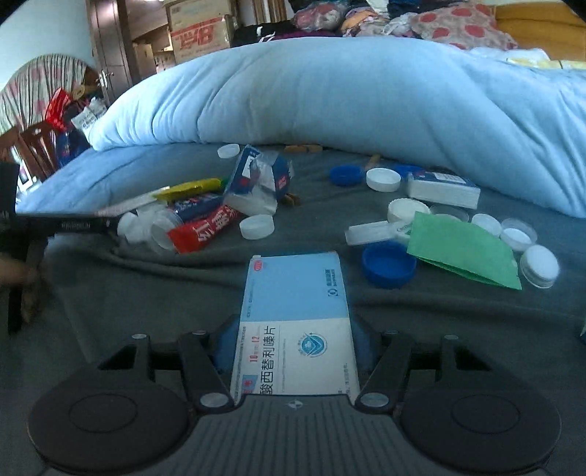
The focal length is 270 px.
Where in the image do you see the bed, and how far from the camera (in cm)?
(110,300), 20.4 cm

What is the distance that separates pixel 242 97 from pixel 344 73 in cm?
19.3

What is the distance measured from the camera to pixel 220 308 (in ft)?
0.624

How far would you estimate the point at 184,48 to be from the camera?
49.83 inches

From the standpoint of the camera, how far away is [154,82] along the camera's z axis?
521 mm

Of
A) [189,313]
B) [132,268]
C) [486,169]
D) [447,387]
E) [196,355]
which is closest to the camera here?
[447,387]

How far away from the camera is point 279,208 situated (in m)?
0.286

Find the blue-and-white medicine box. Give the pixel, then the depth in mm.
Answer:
(295, 322), 113 mm

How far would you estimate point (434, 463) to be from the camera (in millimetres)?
34

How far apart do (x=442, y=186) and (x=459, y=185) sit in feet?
0.060

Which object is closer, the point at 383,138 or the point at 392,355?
the point at 392,355

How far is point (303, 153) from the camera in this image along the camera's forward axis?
41.0cm

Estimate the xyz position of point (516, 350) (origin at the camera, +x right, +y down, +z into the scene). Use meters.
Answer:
(0.143, 0.062, 0.125)

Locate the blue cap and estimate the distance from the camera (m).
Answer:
(388, 263), 0.193 m

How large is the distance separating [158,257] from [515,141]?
1.393 feet

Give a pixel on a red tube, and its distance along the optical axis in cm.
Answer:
(205,230), 25.1 cm

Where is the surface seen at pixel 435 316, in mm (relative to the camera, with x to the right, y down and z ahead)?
(91, 41, 160)

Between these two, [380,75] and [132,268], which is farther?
[380,75]

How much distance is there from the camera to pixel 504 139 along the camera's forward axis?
239 millimetres

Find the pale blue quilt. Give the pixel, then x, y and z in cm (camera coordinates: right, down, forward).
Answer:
(348, 91), at (7.4, -23.1, 33.3)

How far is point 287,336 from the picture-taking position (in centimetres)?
10.8

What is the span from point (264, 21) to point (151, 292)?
83.85 inches
